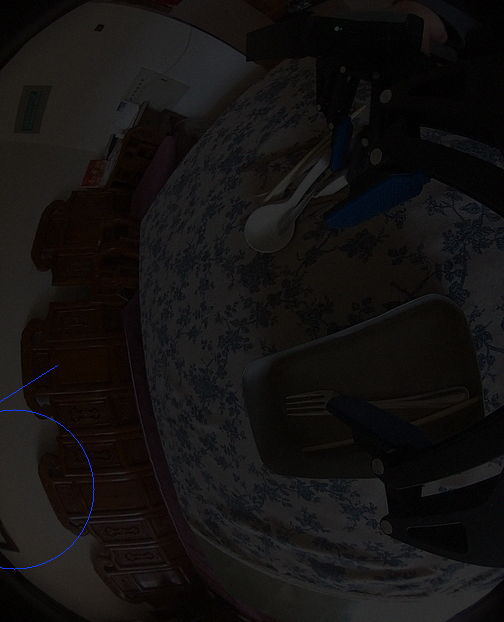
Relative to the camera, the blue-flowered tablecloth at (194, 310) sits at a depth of 40.8 cm.
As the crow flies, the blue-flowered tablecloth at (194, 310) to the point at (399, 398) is 34.5 cm.
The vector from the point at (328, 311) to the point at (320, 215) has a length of 10.6 cm.
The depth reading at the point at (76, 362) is 91.6 cm.
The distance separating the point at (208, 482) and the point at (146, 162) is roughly 156.4 cm.
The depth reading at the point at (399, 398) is 17.4 cm.
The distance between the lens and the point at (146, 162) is 111.0 cm.
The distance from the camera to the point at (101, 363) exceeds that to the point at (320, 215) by 74.9 cm.
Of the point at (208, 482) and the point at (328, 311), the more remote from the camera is the point at (208, 482).
